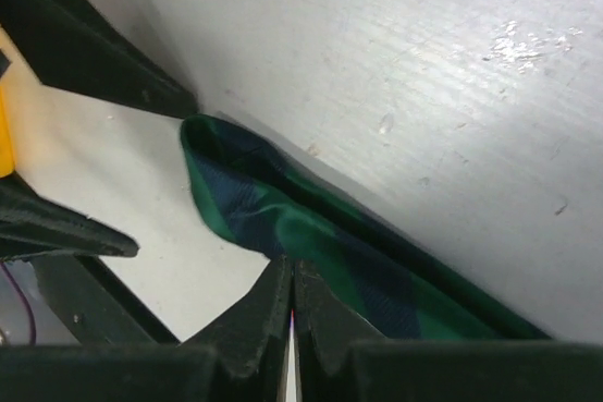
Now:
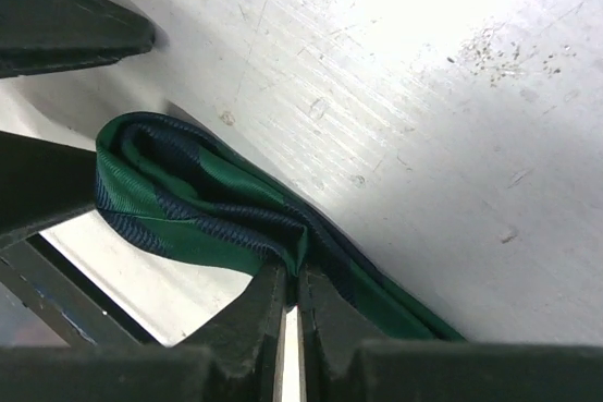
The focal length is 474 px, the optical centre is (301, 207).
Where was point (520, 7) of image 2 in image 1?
[531, 6]
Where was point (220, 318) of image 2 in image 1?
on the gripper
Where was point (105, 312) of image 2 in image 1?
hidden
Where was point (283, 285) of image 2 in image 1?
on the gripper
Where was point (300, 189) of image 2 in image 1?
[375, 202]
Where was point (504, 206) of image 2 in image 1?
[551, 177]
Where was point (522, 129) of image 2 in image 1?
[552, 103]
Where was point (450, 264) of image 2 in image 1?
[513, 248]
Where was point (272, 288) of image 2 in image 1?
on the gripper
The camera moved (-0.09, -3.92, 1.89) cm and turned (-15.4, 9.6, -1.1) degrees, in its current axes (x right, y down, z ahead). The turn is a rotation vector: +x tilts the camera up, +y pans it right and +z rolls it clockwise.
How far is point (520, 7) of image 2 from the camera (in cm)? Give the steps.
In image 1: (531, 6)
Lens distortion: small
Without the rotation = (531, 6) rotated by (15.4, -9.6, 1.1) degrees = (473, -141)
Parallax in y = -141 - 7 = -148 px
Pixels from centre = -141 - 207 = -348 px
Depth = (focal length × move down - pixels from centre × move ahead) / parallax = (474 × (-3.92) - (-348) × 1.89) / (-148) = (-1858.08 - (-657.72)) / (-148) = -1200.36 / (-148) = 8.1 cm
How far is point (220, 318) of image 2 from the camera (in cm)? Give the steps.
In image 1: it moves with the camera, so can't triangulate
Estimated depth ≈ 9.2 cm
